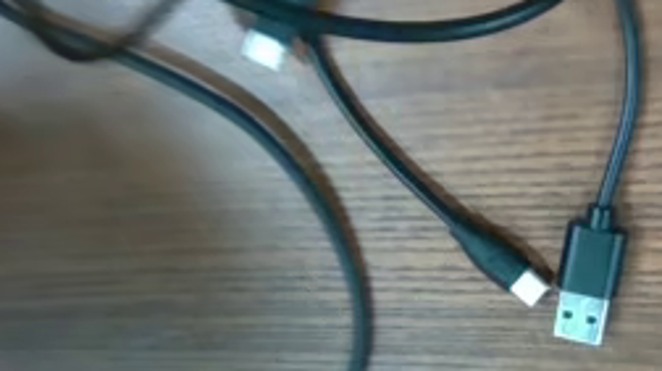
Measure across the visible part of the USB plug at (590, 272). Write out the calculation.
Actual span: about 3.4 cm
Edges: (577, 340), (603, 209)
Span in pixels = sqrt((603 - 577)^2 + (340 - 209)^2) = 134 px
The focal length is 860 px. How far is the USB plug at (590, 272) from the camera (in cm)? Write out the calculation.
Depth = focal length * actual span / span in pixels = 860 * 3.4 / 134 = 21.8 cm
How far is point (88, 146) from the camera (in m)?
0.24
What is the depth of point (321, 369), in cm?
24.7
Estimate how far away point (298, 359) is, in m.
0.25
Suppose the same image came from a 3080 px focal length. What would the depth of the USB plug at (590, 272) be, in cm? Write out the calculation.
Depth = focal length * actual span / span in pixels = 3080 * 3.4 / 134 = 78.1 cm
